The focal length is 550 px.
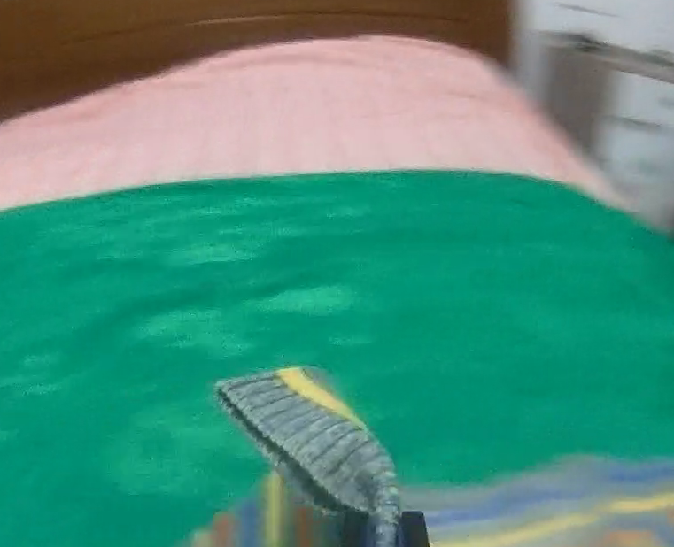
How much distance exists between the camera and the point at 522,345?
21.90 inches

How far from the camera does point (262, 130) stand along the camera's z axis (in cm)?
134.2

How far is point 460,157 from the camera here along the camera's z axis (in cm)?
124.9

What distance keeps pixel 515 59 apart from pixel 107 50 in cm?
136.2

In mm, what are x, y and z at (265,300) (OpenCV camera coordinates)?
(-81, 29, 624)

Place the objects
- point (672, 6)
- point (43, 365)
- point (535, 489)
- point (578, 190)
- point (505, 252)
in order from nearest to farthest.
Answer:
point (535, 489) < point (43, 365) < point (505, 252) < point (578, 190) < point (672, 6)

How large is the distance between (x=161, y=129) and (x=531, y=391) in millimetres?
1236

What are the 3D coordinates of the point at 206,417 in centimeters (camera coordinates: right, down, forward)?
(-11.4, 12.1, 45.6)

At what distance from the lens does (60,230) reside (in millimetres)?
836

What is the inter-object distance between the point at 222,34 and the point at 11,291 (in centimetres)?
125.5

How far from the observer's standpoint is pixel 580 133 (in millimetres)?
1766

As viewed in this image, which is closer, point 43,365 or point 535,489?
point 535,489

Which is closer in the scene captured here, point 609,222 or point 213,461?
point 213,461

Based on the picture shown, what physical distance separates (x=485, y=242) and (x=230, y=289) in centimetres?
37.2

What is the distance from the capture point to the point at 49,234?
2.694 feet

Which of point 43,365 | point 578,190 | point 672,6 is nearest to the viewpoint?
point 43,365

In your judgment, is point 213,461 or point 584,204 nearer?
point 213,461

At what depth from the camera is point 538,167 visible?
1.257 meters

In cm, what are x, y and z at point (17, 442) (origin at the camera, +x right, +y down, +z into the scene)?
(-29.4, 13.8, 42.4)

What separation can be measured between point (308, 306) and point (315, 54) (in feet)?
3.799

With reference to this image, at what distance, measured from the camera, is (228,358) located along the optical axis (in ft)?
1.736

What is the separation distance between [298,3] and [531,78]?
898mm

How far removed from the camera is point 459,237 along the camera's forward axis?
794mm
